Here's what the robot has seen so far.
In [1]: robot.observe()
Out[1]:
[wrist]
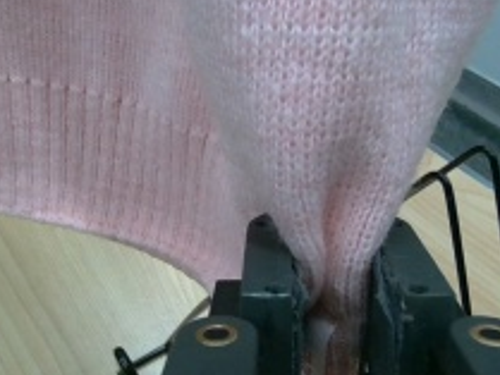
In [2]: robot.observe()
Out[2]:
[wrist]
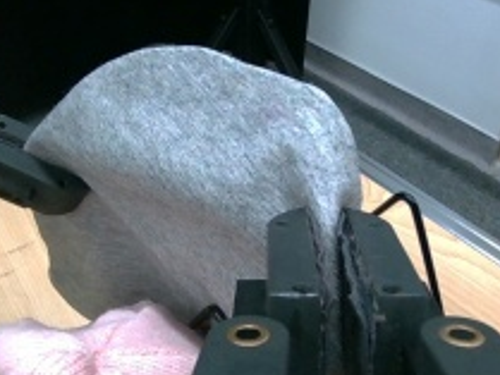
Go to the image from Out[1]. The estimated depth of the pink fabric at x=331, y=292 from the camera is 9.2 centimeters.
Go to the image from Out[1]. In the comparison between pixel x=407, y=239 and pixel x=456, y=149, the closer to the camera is pixel x=407, y=239.
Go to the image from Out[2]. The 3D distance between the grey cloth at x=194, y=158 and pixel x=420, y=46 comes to 148.2 centimeters.
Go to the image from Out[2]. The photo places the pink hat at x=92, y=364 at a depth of 12.4 centimeters.
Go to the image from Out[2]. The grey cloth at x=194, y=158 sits 14.1 centimeters from the camera.
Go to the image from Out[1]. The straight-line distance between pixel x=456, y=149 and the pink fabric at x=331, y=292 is 137.1 centimeters.
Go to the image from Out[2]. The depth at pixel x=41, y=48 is 145.5 centimeters.
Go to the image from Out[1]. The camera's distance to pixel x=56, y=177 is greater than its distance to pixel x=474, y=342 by 8.6 centimeters.
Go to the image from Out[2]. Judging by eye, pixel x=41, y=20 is 140.2 centimeters from the camera.
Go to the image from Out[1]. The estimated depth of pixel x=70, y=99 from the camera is 14.2 centimeters.
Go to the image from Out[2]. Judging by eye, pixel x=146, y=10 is 157.2 centimeters from the camera.
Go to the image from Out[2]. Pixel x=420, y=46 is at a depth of 148.0 centimeters.
